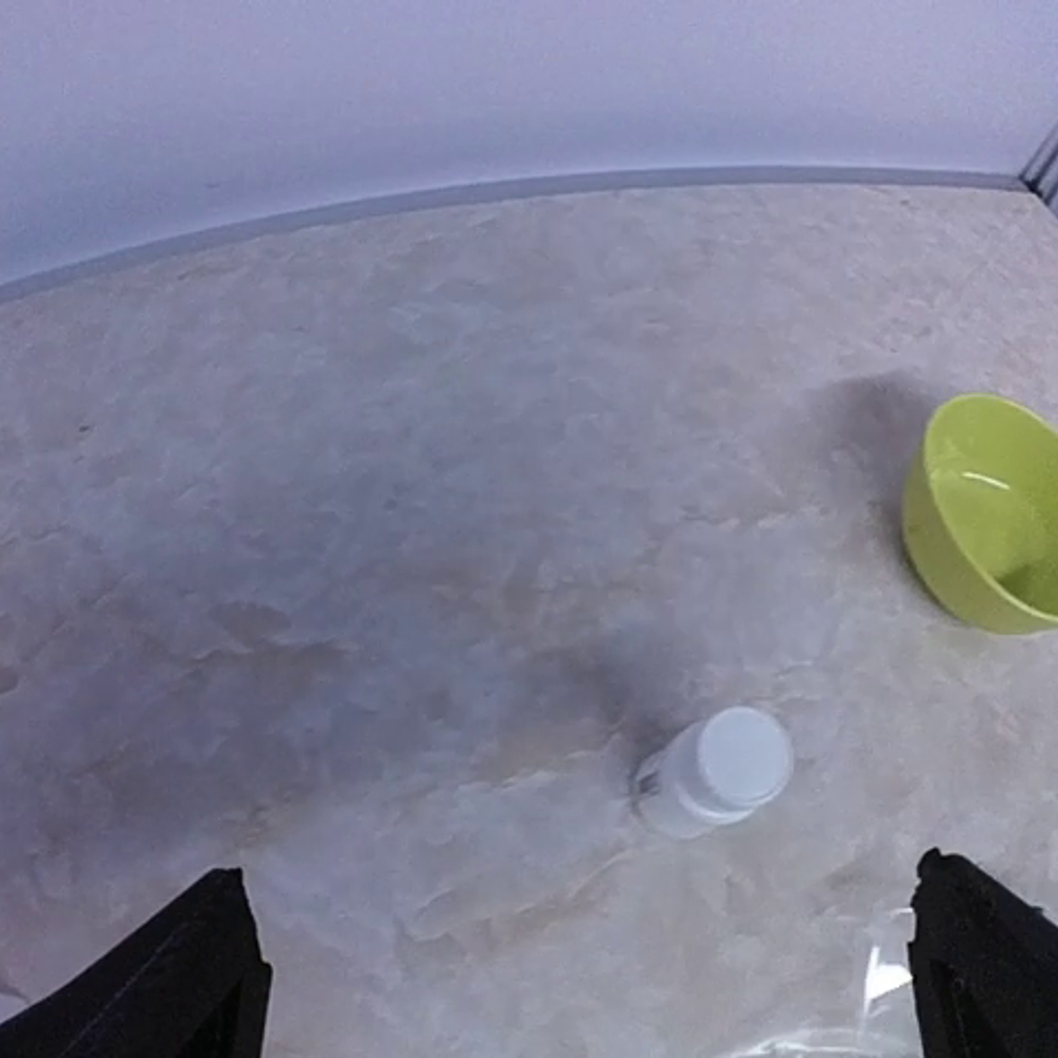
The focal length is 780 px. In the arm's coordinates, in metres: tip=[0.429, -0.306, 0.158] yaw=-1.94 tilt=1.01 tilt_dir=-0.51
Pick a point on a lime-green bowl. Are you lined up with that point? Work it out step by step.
Lime-green bowl: at (1010, 514)
Where the gripper would land if lowered straight down: (485, 936)
Offset right in the picture ≈ 0.241 m
Offset up in the picture ≈ 0.169 m
Picture right, in the arm's axes = (cos(yaw), sin(yaw)) = (cos(-1.94), sin(-1.94)) = (-0.361, -0.933)
Picture up, in the arm's axes = (-sin(yaw), cos(yaw)) = (0.933, -0.361)
Move = offset right * picture right + offset up * picture up = 0.241 * (-0.361, -0.933) + 0.169 * (0.933, -0.361) = (0.071, -0.286) m
New position = tip + move = (0.429, -0.306) + (0.071, -0.286) = (0.500, -0.592) m
Length of the move = sqrt(0.071^2 + (-0.286)^2) = 0.295 m
Lined up (within 0.02 m)? 0.295 >= 0.02, so no
